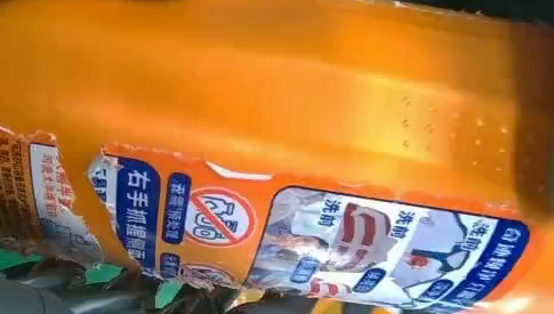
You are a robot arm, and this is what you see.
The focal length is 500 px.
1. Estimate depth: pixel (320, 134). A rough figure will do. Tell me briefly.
9 centimeters from the camera.
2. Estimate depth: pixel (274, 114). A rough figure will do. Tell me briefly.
9 centimeters from the camera.
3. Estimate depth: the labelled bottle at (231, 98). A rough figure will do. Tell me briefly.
9 centimeters from the camera.
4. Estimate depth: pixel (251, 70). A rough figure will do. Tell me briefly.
9 centimeters from the camera.
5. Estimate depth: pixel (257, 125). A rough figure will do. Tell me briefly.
9 centimeters from the camera.
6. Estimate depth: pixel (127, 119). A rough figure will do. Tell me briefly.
8 centimeters from the camera.
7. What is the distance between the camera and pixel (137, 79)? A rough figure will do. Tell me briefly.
Around 8 centimeters.
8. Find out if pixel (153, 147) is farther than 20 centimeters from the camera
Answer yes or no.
No.
